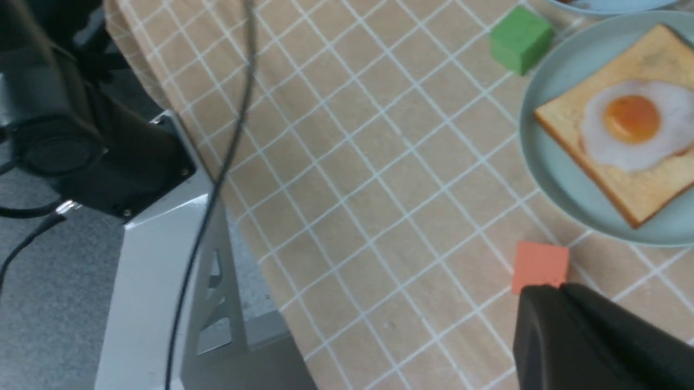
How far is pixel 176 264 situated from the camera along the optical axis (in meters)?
0.49

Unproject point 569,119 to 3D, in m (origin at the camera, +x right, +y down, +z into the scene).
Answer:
(0.164, -0.066, 0.383)

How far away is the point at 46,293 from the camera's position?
145.2 centimetres

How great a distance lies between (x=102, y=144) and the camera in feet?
1.35

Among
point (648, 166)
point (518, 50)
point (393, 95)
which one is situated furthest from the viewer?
point (393, 95)

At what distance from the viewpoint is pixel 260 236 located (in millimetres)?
459

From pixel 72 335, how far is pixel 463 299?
1.36 meters

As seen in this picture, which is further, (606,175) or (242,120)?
(242,120)

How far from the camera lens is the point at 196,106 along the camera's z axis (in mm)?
527

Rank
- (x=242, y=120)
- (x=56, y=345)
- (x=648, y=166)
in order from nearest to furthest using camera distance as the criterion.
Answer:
(x=648, y=166), (x=242, y=120), (x=56, y=345)

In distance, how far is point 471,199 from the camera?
0.41 m

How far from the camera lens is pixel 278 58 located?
20.12 inches

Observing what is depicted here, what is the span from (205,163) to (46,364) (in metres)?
1.24

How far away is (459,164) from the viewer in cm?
41.9

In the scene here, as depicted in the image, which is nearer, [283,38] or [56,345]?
[283,38]

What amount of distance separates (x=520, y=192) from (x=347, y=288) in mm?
163

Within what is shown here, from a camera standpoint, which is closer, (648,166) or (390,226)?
(648,166)

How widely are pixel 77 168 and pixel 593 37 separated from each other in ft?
1.43

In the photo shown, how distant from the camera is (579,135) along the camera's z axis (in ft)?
1.23

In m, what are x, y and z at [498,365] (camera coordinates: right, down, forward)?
(0.105, 0.121, 0.368)

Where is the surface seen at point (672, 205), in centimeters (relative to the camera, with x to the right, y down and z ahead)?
(22.8, 0.1, 35.8)

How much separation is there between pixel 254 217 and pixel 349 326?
141mm

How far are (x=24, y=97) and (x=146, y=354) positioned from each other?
0.840 feet
